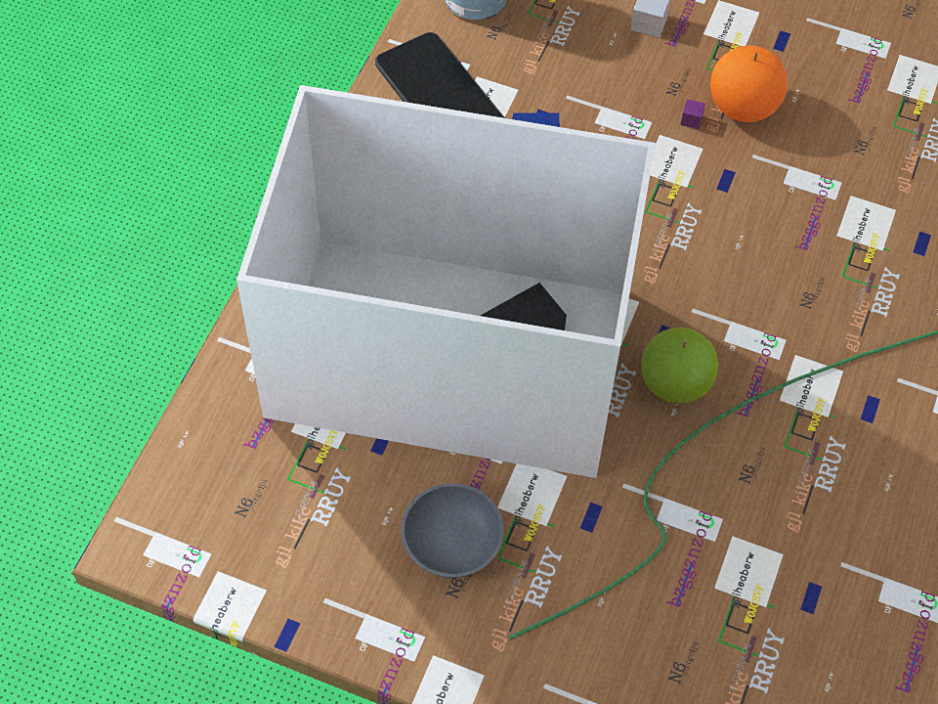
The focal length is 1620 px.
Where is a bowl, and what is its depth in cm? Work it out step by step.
Pixel: (452, 530)
Opposite edges: (417, 495), (487, 565)
Apparent span = sqrt((487 - 417)^2 + (565 - 495)^2) = 99 px
True span ≈ 8.4 cm
Distance = focal length * true span / apparent span = 1620 * 8.4 / 99 = 137.5 cm
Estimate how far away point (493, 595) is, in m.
1.355
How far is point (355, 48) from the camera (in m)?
2.576
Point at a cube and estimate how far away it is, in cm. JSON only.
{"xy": [693, 113], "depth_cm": 160.4}
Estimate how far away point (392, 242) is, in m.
1.514
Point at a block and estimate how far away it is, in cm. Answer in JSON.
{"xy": [650, 17], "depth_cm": 165.9}
